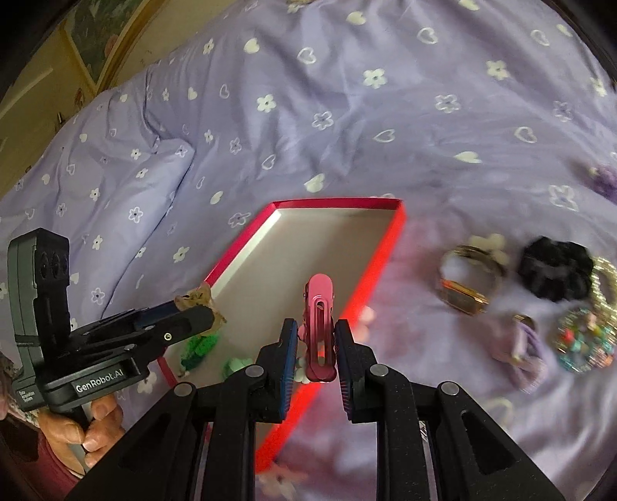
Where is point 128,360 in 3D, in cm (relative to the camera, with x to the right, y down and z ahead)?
(-9.5, 4.9, 8.6)

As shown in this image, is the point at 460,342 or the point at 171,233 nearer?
the point at 460,342

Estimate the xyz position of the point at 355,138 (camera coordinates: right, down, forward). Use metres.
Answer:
(0.074, -0.221, 0.370)

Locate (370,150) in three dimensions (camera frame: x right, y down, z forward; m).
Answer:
(0.090, -0.180, 0.337)

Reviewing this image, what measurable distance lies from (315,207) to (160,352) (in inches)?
10.19

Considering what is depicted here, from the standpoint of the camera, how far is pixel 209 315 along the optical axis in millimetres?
155

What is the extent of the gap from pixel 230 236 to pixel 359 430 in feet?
1.105

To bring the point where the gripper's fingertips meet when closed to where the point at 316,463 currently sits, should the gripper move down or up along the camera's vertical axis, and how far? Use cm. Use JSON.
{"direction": "down", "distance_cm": 10.5}

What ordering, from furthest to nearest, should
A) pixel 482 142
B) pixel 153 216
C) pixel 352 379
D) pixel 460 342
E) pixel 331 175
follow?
pixel 153 216 → pixel 331 175 → pixel 482 142 → pixel 460 342 → pixel 352 379

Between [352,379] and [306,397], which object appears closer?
[352,379]

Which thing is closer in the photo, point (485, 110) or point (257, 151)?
point (485, 110)

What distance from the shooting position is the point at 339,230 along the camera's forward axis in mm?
278

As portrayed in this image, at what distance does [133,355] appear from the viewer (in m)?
0.090

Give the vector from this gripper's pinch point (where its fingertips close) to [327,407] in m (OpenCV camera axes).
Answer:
(0.009, 0.070, 0.023)

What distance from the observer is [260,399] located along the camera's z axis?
0.067 m

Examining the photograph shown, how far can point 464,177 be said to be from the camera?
0.746 ft

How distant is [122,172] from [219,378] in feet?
2.695

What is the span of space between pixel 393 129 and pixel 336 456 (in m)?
0.431

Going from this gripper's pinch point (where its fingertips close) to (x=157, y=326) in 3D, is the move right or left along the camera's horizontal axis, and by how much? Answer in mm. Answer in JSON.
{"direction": "left", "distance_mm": 99}

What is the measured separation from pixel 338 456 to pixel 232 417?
0.395 ft

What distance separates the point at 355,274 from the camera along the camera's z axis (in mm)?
225

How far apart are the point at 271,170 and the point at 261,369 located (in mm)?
435

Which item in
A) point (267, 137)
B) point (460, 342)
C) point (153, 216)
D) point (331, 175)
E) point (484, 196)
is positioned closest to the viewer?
point (460, 342)

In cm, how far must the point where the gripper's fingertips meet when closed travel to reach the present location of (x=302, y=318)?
9.4

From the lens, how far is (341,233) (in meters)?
0.273

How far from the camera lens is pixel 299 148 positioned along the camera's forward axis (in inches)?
16.72

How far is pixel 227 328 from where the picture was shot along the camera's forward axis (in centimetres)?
25.8
